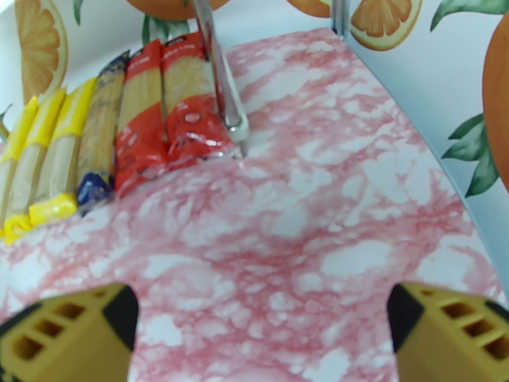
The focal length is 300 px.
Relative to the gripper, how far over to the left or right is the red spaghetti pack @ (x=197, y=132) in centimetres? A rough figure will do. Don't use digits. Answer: Seven centimetres to the left.
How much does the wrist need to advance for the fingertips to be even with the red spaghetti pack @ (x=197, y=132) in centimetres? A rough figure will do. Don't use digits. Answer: Twenty-three centimetres.
